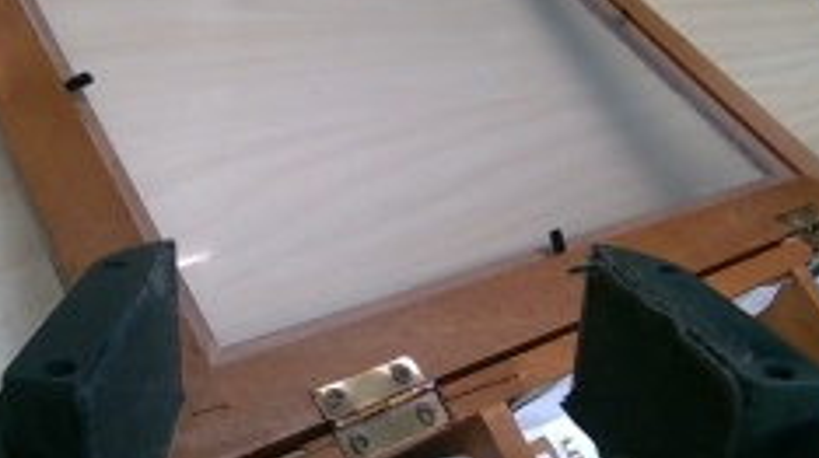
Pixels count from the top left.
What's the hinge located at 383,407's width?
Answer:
1.5 cm
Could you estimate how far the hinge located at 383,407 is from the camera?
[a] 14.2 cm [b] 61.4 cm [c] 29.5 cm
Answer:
[a]
